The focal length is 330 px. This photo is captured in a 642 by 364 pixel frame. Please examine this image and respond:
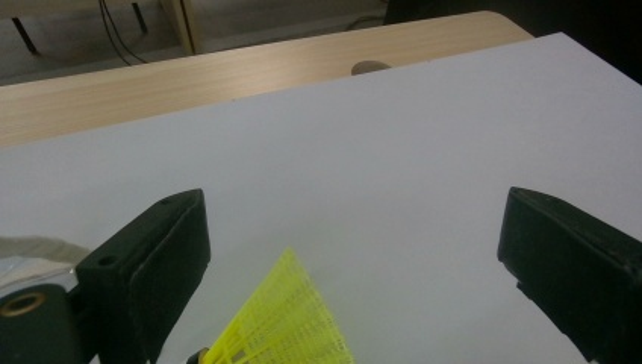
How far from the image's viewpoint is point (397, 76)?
0.310m

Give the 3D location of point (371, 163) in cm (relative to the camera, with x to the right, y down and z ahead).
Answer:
(3.7, -1.4, 24.5)

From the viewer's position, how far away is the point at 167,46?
1.286 metres

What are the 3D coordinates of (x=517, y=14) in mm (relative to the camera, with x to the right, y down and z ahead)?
(390, -334, 649)

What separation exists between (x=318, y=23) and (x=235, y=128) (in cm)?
143.0

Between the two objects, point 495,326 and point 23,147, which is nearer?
point 495,326

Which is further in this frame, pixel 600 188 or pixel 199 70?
pixel 199 70

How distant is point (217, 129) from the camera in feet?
0.820

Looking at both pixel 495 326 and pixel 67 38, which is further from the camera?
pixel 67 38

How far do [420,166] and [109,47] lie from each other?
1432mm

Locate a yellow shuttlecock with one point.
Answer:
[283,322]

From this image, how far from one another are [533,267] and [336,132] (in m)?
0.192

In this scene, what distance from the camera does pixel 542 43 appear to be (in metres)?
0.373

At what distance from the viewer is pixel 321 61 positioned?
0.351 m

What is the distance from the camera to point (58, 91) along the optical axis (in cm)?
29.0

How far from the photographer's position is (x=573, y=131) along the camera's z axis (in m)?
0.288

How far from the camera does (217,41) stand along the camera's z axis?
4.427 feet

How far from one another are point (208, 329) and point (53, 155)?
6.48 inches
